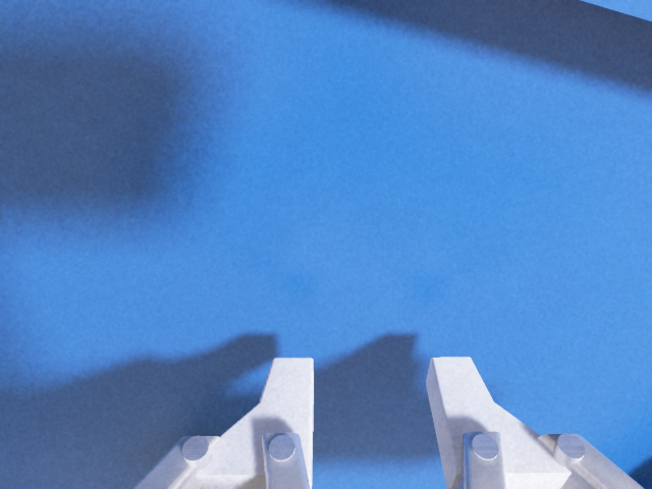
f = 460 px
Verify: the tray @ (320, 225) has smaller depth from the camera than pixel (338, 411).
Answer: Yes.
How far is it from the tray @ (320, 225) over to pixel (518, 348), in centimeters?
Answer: ~6.3cm
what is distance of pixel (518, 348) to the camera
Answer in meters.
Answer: Looks like 0.118m.
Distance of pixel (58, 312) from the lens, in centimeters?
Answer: It's roughly 11.2cm from the lens.
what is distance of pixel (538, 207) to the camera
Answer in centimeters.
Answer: Somewhere near 9.2cm.
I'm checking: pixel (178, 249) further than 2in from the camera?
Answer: Yes.
